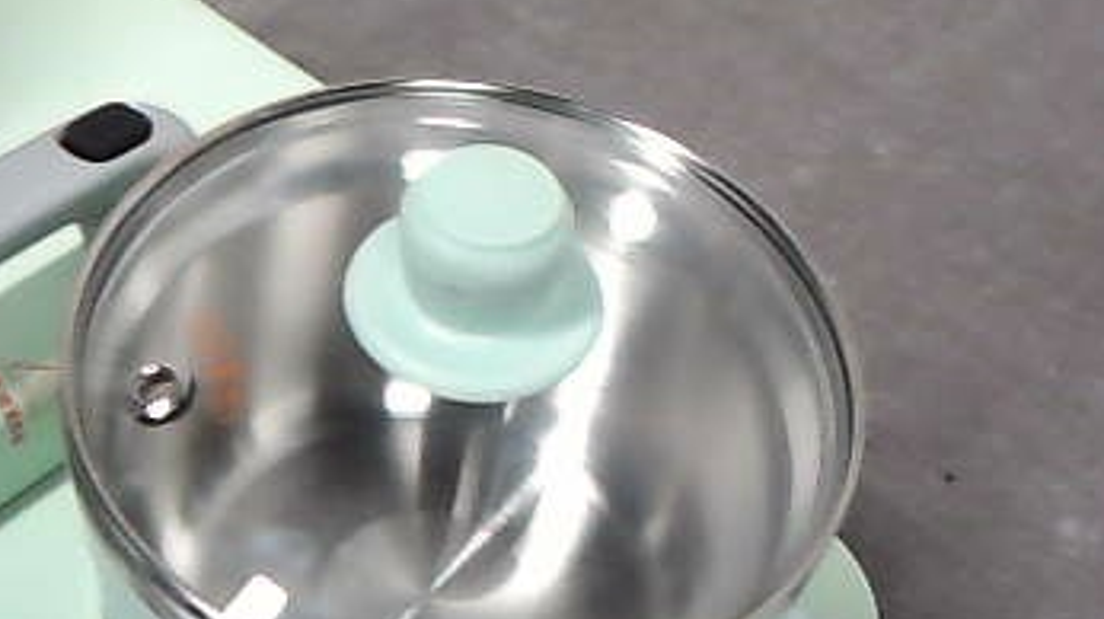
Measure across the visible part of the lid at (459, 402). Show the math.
True size ≈ 15.3 cm
Edge pixels: (72, 362), (852, 444)
Size in pixels = √((852 − 72)² + (444 − 362)²) = 784 px
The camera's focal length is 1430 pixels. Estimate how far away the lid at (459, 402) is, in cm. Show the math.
Depth = focal length × true size ÷ size in pixels = 1430 × 15.3 ÷ 784 = 27.9 cm
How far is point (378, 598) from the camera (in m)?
0.34
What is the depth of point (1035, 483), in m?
0.46
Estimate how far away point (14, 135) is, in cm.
39.7
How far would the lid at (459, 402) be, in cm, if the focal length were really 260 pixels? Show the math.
Depth = focal length × true size ÷ size in pixels = 260 × 15.3 ÷ 784 = 5.1 cm
